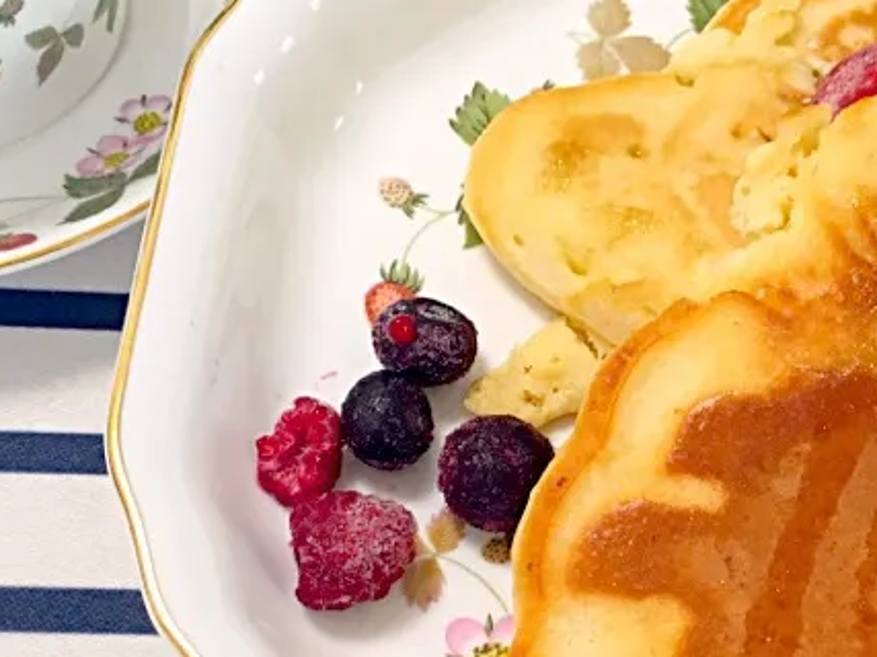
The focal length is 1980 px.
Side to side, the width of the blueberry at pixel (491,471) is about 0.014m.
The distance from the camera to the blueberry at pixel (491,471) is 0.250m.
